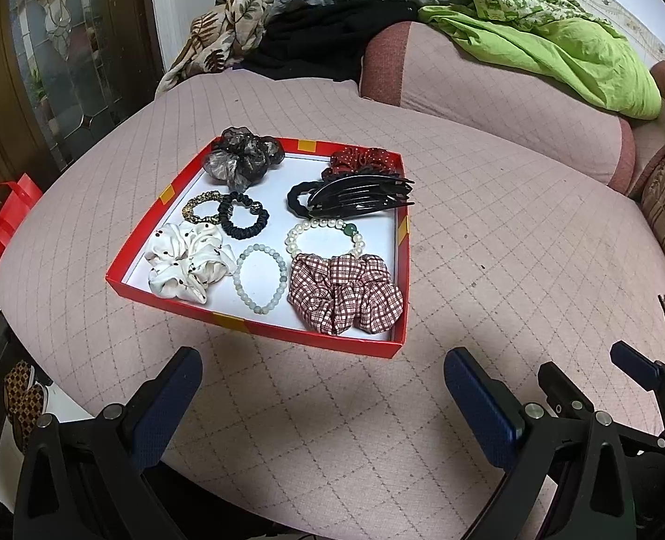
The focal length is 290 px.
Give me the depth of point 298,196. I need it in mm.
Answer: Roughly 313 mm from the viewpoint.
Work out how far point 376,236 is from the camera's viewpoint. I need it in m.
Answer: Somewhere near 0.286 m.
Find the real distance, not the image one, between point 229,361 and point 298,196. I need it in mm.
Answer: 193 mm
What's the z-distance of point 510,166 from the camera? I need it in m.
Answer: Maybe 0.421 m.
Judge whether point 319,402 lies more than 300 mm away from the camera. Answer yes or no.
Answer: no
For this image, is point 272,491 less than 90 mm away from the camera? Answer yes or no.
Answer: no
